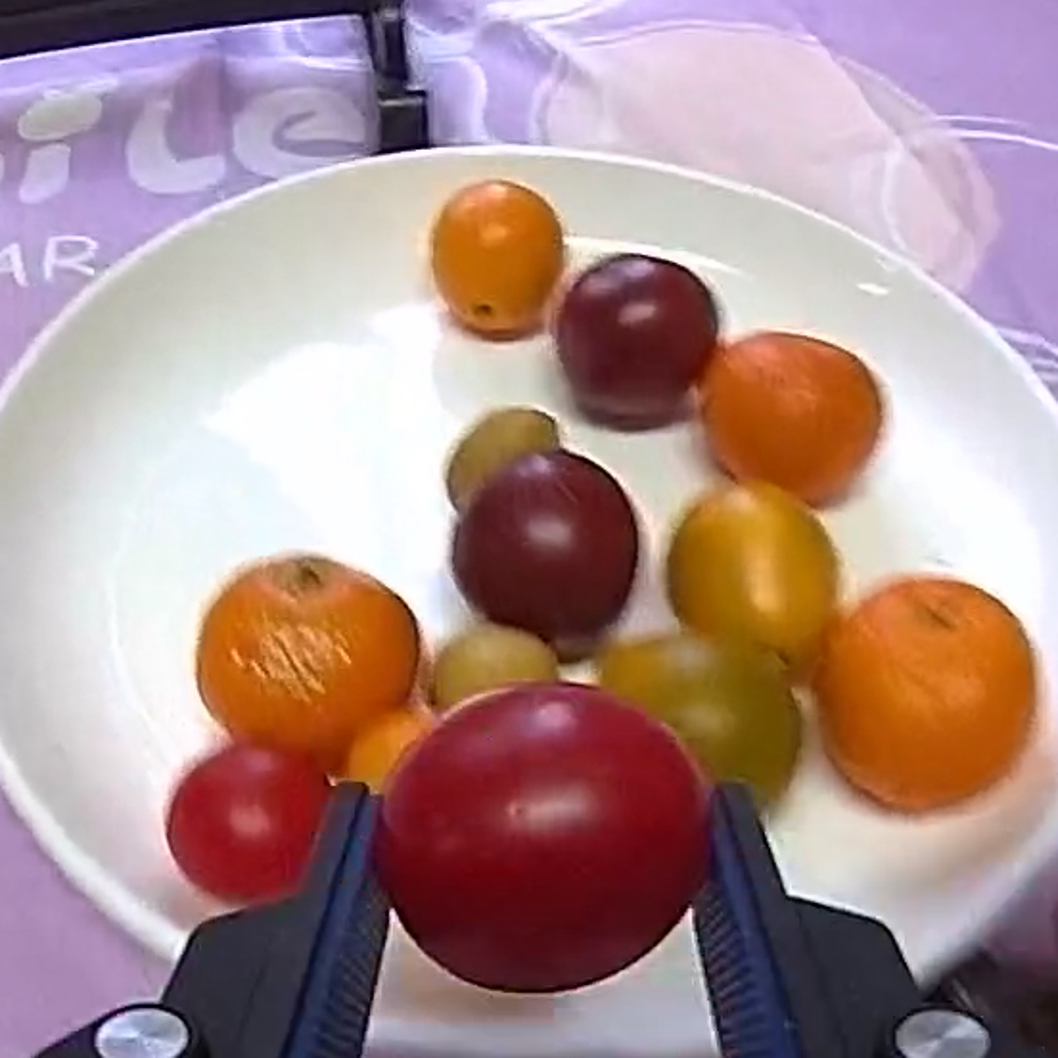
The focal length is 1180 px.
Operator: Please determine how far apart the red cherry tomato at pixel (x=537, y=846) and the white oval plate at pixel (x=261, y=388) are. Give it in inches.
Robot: Just about 8.4 inches.
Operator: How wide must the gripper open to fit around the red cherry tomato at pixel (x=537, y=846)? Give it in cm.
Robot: Just about 3.1 centimetres.
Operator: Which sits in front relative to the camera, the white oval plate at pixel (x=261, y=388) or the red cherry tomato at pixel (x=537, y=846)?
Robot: Should be the red cherry tomato.
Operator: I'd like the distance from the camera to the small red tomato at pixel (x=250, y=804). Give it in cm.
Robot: Maybe 18.9 centimetres.
